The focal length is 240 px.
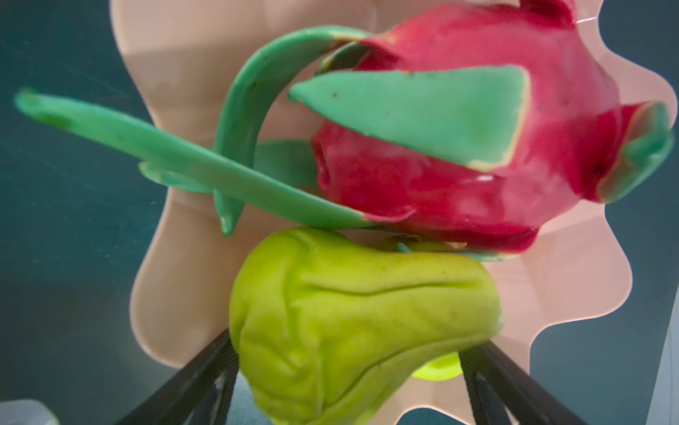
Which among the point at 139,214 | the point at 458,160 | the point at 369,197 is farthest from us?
the point at 139,214

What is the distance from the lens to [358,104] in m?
0.065

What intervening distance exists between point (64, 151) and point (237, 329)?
0.435ft

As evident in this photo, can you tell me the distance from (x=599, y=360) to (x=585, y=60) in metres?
0.343

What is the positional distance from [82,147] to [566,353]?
0.418m

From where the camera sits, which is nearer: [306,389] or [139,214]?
[306,389]

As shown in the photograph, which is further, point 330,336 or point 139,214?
point 139,214

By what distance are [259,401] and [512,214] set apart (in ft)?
0.314

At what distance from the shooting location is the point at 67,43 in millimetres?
110

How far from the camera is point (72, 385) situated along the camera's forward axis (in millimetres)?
138

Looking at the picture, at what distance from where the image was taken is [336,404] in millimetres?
69

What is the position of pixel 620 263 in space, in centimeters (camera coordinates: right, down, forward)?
(16.5, 2.9, 14.0)

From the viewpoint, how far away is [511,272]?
0.160 meters

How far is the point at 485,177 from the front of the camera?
2.66 inches

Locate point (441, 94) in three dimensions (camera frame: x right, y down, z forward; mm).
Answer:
(25, -27, 60)

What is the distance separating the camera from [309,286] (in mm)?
71

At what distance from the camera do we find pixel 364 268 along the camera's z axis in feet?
0.234

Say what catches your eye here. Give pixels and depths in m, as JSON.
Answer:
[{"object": "green pear", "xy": [360, 316], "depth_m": 0.068}]
